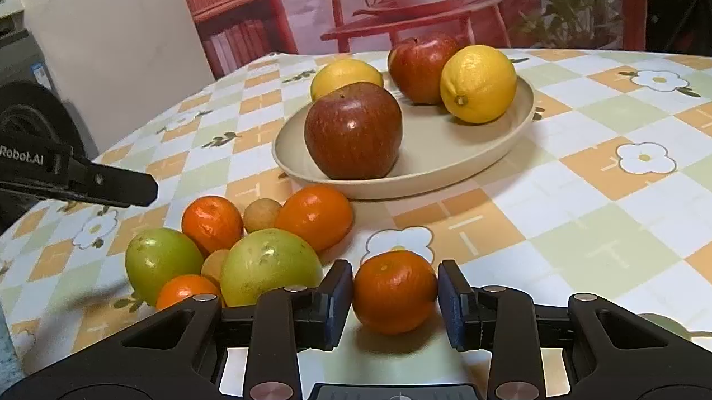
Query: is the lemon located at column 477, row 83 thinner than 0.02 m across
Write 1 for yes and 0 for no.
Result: 0
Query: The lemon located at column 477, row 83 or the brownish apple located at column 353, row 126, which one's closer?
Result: brownish apple
